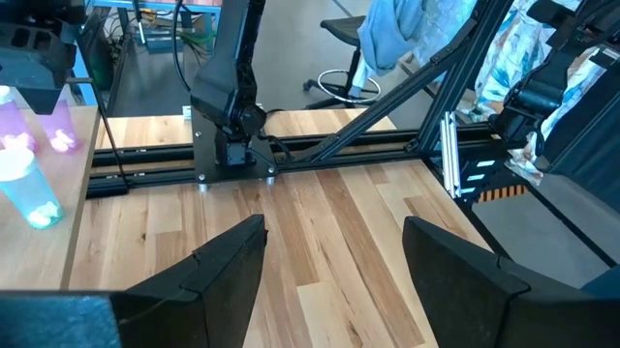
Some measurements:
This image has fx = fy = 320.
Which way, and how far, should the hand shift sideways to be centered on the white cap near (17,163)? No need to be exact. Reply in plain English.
Centering the tool tip on the white cap near (17,163) calls for a sideways translation of 8 inches left.
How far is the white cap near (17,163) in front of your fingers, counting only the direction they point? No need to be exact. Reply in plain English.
Along the tool axis, the white cap near (17,163) sits beyond the tool tip by 4 inches.
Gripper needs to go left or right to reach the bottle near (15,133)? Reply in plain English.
From the hand's current position, the bottle near (15,133) is to the left.
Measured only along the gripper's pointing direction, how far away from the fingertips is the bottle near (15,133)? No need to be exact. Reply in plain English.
The bottle near (15,133) lies ahead of the gripper tips, along the gripper axis, by 7 inches.
